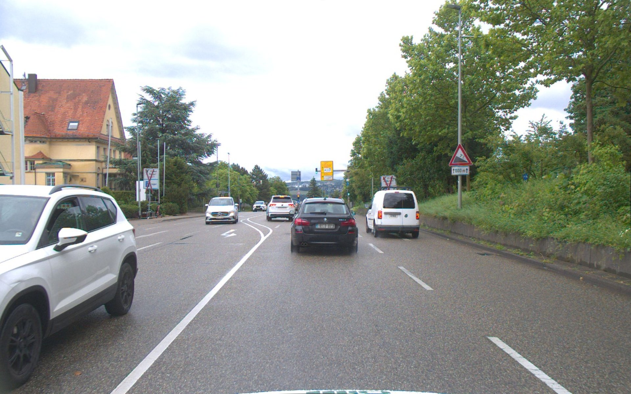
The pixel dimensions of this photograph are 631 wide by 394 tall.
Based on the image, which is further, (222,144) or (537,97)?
(222,144)

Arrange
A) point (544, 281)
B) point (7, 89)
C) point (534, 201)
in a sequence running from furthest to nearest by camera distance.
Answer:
point (7, 89)
point (534, 201)
point (544, 281)

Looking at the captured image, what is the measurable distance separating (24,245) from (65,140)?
6678 centimetres

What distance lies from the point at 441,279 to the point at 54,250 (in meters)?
7.11

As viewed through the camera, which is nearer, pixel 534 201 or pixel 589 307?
pixel 589 307

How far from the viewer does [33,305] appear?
4.36 metres

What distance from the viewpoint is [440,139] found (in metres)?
33.0

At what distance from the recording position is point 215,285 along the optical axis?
9.13 meters

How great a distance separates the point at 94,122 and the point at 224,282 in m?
63.7

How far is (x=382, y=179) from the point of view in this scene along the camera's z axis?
44387 mm

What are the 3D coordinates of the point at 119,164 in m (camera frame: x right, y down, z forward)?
(-23.53, -3.22, 62.06)

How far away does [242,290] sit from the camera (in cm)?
878

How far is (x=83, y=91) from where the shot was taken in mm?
69347

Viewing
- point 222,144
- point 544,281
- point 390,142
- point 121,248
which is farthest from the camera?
point 222,144

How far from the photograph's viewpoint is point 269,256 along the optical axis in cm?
1372

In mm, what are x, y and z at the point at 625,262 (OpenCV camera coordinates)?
(5702, 1225, 9922)

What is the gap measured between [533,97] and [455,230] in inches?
391

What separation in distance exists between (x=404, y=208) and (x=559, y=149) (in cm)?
581

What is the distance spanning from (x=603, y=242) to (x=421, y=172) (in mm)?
20632

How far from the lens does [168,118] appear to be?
2545 inches

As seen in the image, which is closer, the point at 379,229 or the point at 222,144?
the point at 379,229

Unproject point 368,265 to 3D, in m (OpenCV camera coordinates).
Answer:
(1.08, 1.55, 12.04)

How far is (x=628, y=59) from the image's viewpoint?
59.7 feet
